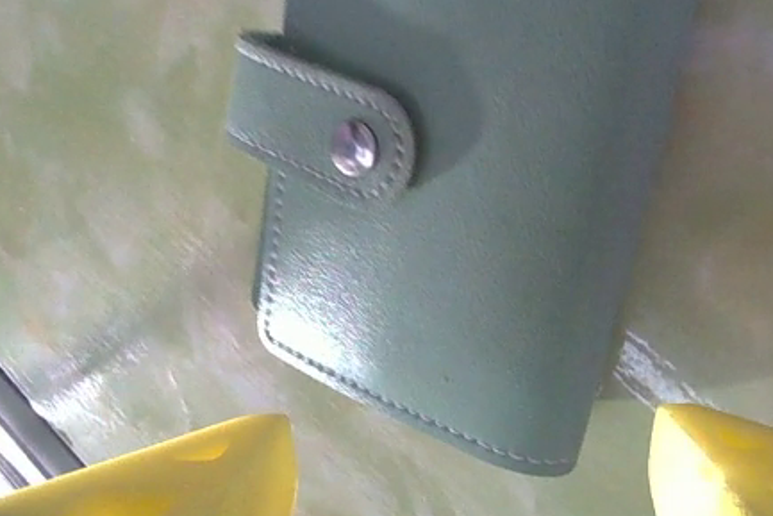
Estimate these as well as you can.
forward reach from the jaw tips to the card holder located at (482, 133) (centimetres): 4.1
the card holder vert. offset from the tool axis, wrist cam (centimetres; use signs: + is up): 2.8
